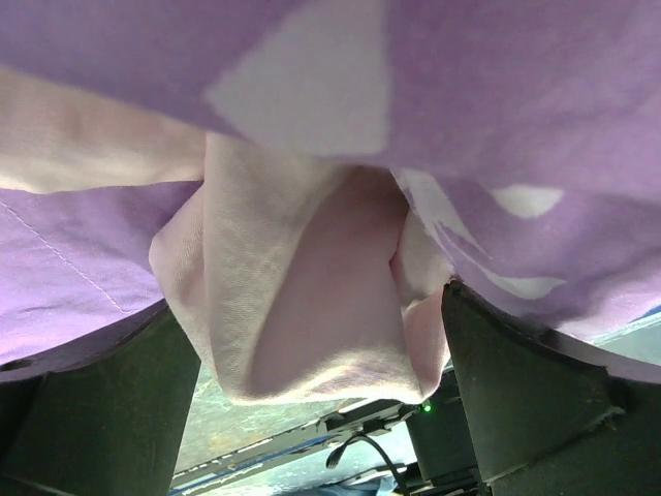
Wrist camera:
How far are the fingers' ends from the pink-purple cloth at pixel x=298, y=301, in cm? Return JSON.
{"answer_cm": 5.0}

